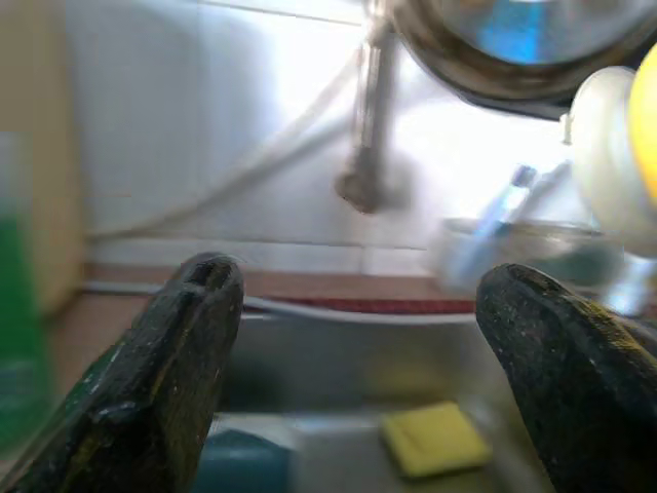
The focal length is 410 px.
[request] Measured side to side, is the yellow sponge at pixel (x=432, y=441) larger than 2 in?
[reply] yes
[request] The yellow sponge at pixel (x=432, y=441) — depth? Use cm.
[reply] 44.4
